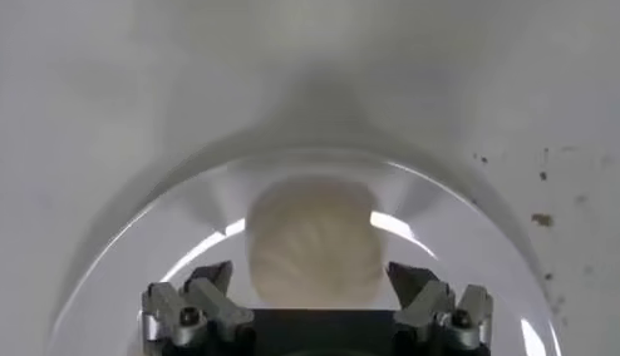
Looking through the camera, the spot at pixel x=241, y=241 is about 0.247 meters away.
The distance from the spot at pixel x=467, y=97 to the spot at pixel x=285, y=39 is 0.126 meters.
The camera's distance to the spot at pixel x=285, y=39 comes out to 0.261 meters.
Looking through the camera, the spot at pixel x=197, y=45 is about 0.254 meters away.
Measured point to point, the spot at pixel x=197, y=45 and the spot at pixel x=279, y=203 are 0.112 meters apart.
